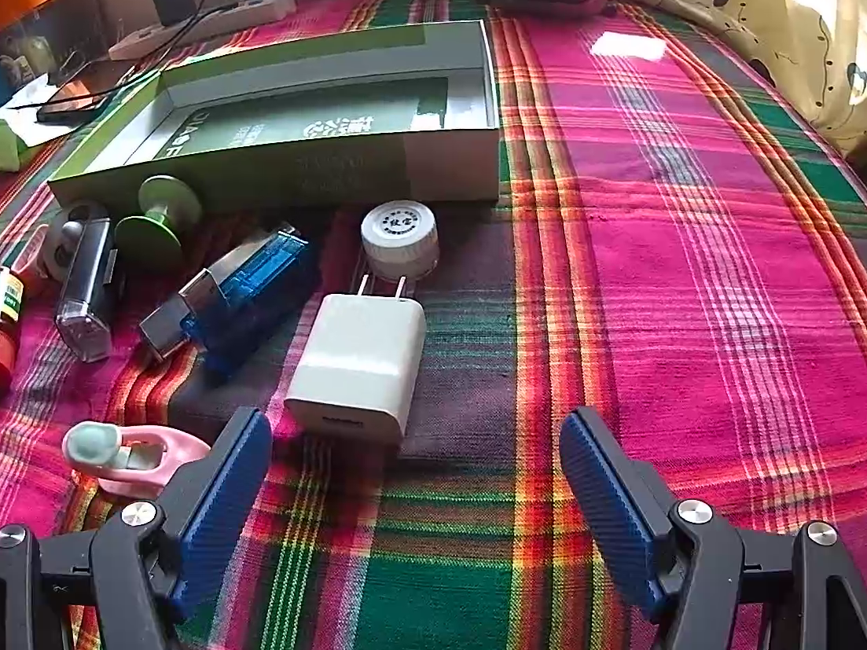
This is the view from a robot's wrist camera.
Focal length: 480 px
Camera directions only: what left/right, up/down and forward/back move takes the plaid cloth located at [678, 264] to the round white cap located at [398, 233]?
107 millimeters left, 10 millimeters up, 3 millimeters forward.
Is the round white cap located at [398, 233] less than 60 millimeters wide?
Yes.
